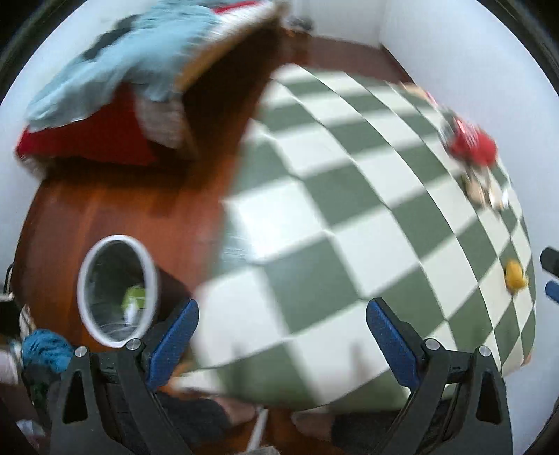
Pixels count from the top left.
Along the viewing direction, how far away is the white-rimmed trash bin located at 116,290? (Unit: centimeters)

44.8 cm

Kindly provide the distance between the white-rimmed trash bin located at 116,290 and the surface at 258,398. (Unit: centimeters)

52.4 cm

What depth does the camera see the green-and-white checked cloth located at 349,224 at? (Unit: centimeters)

21.4 cm

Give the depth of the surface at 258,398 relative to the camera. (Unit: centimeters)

15.1 cm

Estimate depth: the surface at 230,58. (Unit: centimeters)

123.0 cm

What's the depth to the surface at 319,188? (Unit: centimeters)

23.0 cm

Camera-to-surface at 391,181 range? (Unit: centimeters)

23.7 cm

